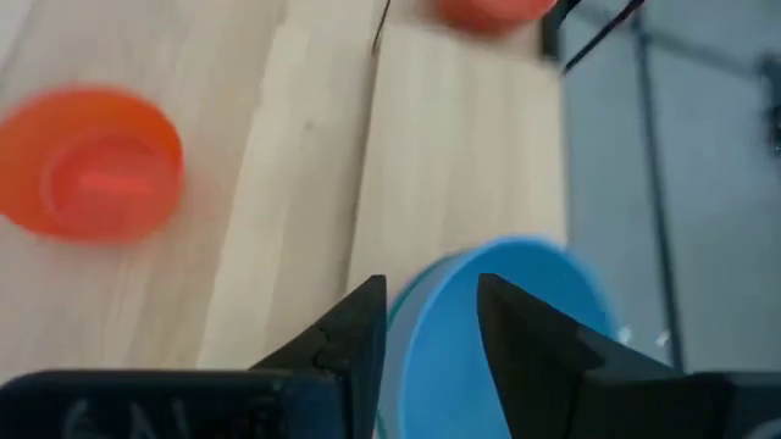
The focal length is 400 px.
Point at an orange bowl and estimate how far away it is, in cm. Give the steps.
Pixel: (90, 145)
Opposite edges: (91, 88), (91, 240)
Size in the image = 240 - 88 = 152 px
Physical size: about 11.3 cm
Depth = focal length * physical size / size in the image = 400 * 11.3 / 152 = 29.7 cm
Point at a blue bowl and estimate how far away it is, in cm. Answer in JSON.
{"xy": [457, 396], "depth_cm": 26.2}
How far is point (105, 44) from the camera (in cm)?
34.2
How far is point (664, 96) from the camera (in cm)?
179.8
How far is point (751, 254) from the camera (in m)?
1.66
